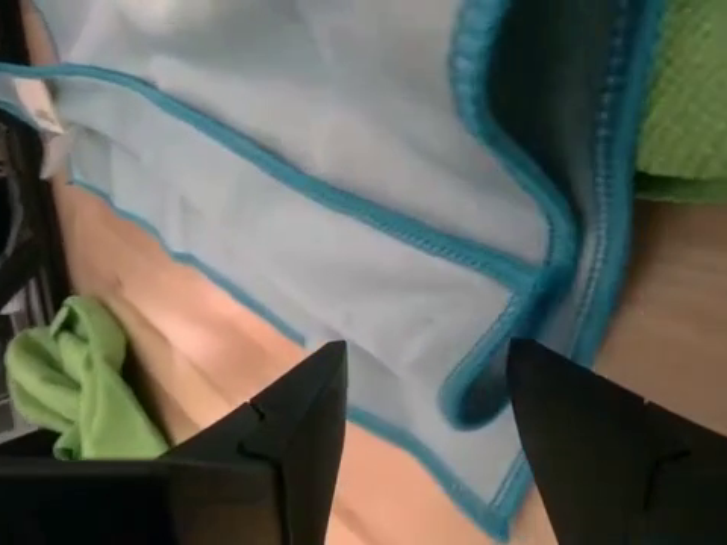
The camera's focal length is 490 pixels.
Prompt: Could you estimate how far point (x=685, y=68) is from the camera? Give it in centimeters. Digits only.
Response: 6.0

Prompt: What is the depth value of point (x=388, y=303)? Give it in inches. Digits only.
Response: 5.9

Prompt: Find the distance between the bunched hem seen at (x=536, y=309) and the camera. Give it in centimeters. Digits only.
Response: 10.8

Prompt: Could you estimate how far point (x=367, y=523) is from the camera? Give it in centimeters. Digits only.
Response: 19.2

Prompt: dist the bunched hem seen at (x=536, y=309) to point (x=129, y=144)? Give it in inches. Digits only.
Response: 9.5

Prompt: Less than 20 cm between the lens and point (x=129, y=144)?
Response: No

